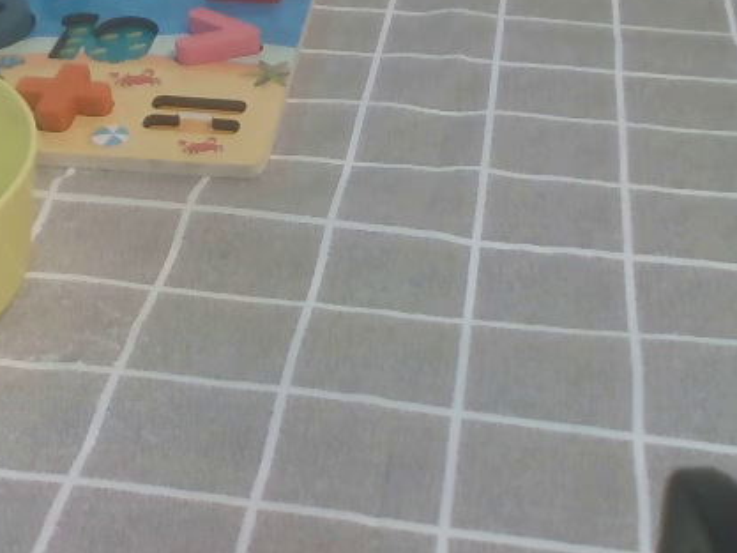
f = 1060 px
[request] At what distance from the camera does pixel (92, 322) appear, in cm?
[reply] 31.5cm.
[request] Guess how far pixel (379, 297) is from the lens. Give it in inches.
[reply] 12.8in.
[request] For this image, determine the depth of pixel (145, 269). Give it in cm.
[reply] 33.4cm.
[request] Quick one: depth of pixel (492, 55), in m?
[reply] 0.437m.
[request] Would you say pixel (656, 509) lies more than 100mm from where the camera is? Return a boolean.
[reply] True
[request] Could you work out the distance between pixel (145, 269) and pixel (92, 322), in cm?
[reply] 2.8cm.
